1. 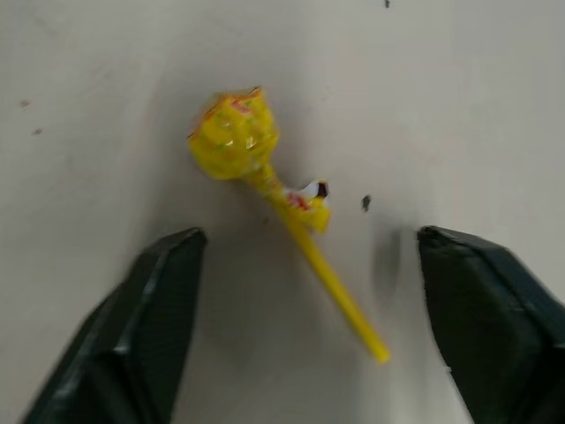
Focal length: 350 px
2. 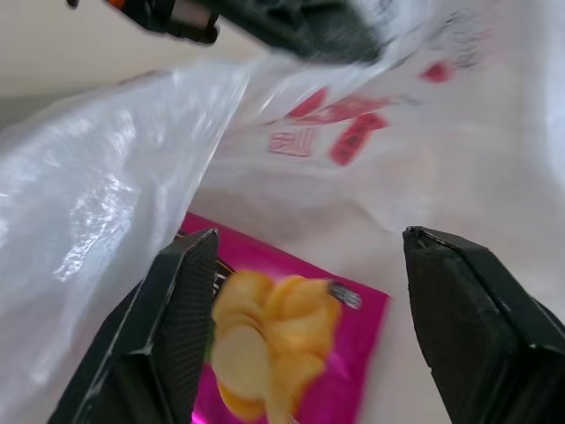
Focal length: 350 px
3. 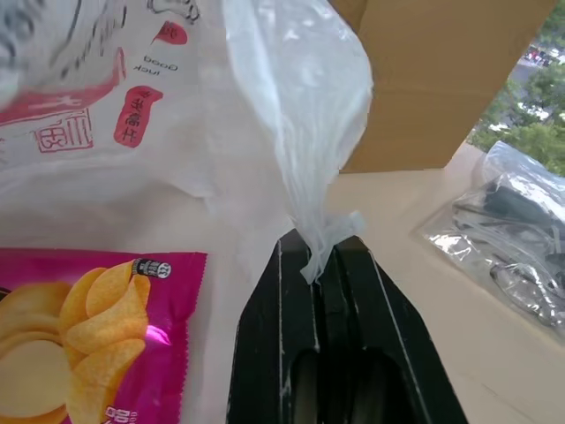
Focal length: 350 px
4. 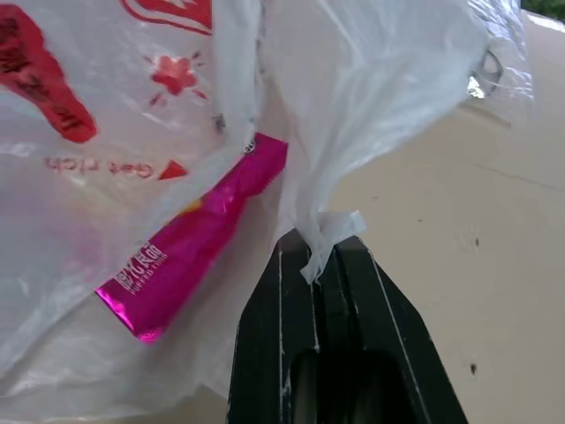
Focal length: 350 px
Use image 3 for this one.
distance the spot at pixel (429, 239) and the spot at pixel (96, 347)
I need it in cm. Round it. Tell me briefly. Around 25 centimetres, point to point.
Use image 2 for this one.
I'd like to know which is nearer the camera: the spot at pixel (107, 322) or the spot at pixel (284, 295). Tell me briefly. I'd say the spot at pixel (107, 322).
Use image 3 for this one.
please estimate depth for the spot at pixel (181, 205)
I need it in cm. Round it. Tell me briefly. Depth: 22 centimetres.
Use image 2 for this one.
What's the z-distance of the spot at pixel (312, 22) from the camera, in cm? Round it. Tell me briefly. It's roughly 10 centimetres from the lens.
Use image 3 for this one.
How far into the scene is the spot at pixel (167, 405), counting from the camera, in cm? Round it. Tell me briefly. I'd estimate 14 centimetres.
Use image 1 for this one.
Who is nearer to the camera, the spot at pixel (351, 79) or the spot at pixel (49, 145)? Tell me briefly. The spot at pixel (49, 145) is closer.
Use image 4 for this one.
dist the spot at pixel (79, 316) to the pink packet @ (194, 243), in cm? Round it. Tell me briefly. Around 5 centimetres, point to point.
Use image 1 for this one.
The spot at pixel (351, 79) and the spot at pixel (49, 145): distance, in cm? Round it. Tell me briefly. Estimated: 9 centimetres.
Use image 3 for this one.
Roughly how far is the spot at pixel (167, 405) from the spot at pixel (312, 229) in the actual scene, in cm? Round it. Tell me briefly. It comes to 12 centimetres.
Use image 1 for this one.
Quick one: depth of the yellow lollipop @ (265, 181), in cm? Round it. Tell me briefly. The yellow lollipop @ (265, 181) sits about 10 centimetres away.
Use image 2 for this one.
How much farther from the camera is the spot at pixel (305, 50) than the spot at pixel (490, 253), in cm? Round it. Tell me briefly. The spot at pixel (305, 50) sits 3 centimetres further back.
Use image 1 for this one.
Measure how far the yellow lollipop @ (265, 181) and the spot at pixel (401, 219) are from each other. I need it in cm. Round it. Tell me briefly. ~4 centimetres
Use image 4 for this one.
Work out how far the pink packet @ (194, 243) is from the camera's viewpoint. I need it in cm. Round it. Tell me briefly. Its depth is about 14 centimetres.
